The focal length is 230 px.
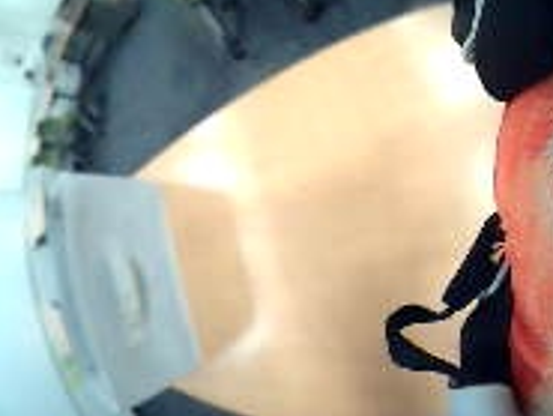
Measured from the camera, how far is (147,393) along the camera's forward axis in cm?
22.5

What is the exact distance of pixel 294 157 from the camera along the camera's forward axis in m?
0.23

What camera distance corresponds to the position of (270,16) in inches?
35.24

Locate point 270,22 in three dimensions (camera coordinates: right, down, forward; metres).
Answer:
(0.008, -0.872, 0.899)

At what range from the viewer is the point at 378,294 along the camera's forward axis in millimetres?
204

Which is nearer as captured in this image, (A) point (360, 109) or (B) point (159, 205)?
(A) point (360, 109)

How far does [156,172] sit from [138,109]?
4.651 ft

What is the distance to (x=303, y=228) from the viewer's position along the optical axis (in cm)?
23.1

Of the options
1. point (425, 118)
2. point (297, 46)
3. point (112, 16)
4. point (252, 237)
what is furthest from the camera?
point (112, 16)

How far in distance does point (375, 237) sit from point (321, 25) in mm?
988

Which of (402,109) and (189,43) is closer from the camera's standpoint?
(402,109)

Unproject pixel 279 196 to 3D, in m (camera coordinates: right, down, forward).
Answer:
(0.003, -0.012, 0.238)

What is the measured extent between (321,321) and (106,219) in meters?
0.28

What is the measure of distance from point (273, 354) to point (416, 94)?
12.15 inches

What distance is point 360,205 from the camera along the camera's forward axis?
0.20 m

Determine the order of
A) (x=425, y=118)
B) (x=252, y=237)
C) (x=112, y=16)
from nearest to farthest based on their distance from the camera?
(x=425, y=118)
(x=252, y=237)
(x=112, y=16)

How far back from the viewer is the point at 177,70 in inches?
45.97

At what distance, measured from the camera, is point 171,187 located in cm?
30.5

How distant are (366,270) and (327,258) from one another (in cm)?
3.8

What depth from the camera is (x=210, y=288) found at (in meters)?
0.29

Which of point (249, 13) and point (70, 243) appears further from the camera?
point (249, 13)

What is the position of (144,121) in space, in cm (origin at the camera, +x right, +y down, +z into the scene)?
(-85.6, -57.6, 130.4)

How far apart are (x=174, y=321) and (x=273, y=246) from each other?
7.46 inches
